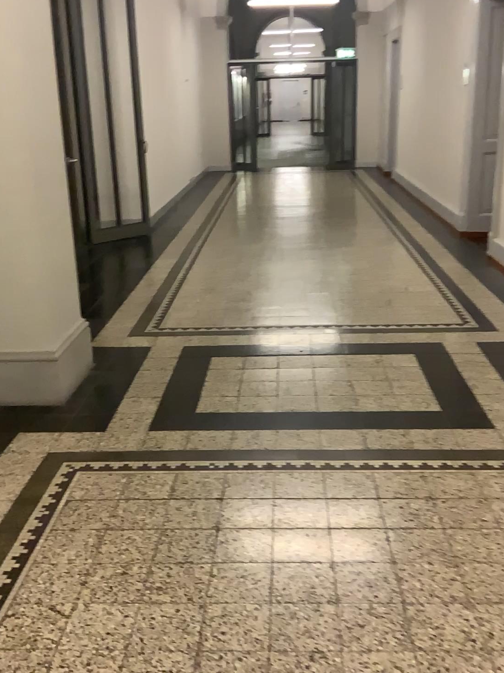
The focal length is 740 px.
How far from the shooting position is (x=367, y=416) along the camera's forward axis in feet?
11.6

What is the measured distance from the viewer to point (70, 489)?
2.98 metres

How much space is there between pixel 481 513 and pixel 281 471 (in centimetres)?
81

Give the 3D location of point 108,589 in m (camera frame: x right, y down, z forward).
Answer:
(-0.45, 0.79, 2.36)

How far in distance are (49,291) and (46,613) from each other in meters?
1.97

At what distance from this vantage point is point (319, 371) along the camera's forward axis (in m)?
4.11

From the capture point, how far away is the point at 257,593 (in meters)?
2.33

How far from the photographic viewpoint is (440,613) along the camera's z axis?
2.21 meters

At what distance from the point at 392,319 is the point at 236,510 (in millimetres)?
2444

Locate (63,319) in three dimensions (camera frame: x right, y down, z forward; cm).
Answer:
(-103, -9, 406)

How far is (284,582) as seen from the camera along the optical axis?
237cm

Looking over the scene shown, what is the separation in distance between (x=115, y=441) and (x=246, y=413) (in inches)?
25.6

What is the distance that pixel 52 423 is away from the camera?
359 cm

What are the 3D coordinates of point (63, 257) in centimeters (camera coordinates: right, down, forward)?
(-102, -43, 400)

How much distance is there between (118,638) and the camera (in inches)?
84.7

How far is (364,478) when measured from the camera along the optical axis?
3.00 m
